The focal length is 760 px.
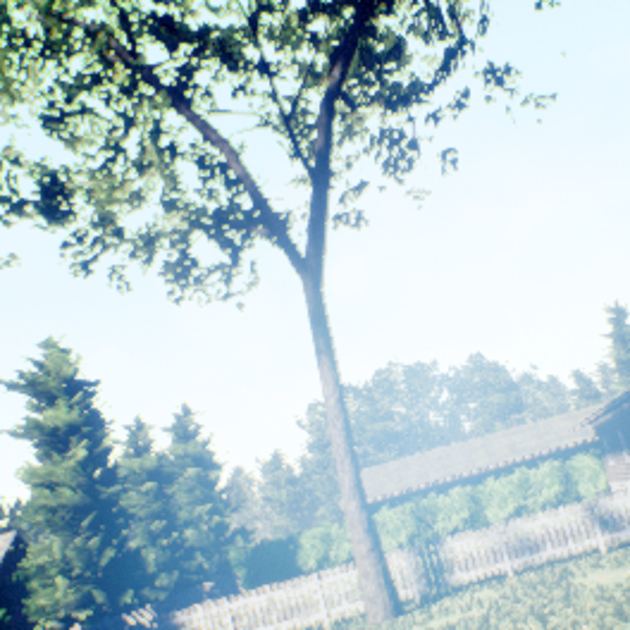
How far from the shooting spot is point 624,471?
115ft

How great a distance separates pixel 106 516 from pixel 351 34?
2368 centimetres

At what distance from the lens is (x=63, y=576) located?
33.8 metres

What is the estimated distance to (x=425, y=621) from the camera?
50.4 feet

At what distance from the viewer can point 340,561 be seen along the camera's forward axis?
4423 cm

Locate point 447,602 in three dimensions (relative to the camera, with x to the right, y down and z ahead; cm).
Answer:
(323, 696, 1752)

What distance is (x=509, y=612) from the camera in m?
13.5

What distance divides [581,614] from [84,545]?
27157 millimetres

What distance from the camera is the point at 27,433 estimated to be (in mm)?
35368

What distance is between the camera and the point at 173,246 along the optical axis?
71.9 feet

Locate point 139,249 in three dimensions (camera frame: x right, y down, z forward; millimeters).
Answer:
(-3990, -1442, 19565)

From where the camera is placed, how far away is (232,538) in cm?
4899

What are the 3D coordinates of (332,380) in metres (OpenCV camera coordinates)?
(0.57, 1.68, 18.77)

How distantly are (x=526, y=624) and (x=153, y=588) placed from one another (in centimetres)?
3283

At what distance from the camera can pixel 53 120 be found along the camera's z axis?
17225mm

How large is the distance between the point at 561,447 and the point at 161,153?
34.3 metres
